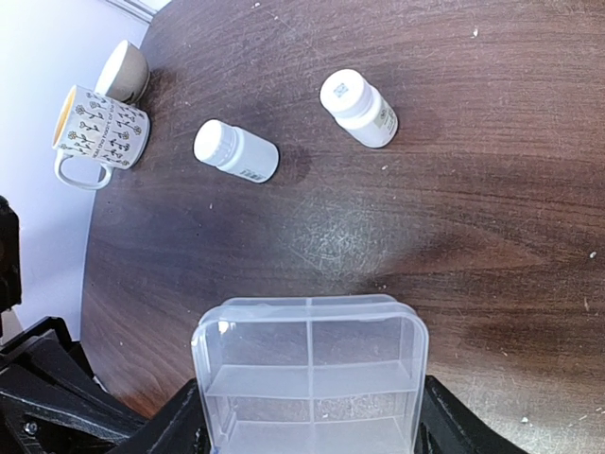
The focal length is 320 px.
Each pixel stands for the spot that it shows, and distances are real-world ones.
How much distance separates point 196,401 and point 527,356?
0.495 ft

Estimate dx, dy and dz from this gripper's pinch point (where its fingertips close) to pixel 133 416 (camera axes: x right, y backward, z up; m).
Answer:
(-0.073, -0.010, -0.025)

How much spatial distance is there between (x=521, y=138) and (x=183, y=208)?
290mm

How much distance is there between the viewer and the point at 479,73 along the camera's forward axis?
0.528 ft

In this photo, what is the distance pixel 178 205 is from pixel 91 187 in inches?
7.40

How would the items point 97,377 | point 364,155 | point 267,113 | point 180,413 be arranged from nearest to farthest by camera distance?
point 180,413, point 364,155, point 267,113, point 97,377

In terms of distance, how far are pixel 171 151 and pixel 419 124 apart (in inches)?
10.83

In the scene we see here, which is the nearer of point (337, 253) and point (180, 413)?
point (180, 413)

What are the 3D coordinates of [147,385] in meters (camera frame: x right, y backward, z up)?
(-0.183, -0.305, -0.184)

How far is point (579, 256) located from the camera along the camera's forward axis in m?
0.12

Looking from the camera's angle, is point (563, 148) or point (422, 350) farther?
point (563, 148)

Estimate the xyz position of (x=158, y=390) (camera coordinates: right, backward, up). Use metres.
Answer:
(-0.162, -0.292, -0.180)

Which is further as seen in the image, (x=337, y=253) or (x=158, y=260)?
(x=158, y=260)

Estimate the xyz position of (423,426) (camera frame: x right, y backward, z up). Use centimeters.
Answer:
(3.7, -8.4, -6.4)

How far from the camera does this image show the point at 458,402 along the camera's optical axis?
7.1cm

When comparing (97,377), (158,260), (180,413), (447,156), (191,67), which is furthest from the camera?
(97,377)

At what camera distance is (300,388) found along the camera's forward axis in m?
0.08

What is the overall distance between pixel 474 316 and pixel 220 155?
0.586 feet

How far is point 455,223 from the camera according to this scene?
16.0 cm

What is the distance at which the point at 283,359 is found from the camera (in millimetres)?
83

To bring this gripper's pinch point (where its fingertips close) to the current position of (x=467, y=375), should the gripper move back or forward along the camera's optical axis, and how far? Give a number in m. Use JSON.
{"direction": "forward", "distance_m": 0.049}

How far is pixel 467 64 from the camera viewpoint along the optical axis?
0.545 feet

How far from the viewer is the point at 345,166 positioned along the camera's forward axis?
20.6 centimetres

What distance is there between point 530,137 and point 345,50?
150 mm

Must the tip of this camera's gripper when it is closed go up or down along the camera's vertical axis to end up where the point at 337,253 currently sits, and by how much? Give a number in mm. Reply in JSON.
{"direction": "up", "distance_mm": 36}

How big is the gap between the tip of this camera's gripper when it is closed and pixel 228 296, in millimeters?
168

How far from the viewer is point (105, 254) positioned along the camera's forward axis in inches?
16.39
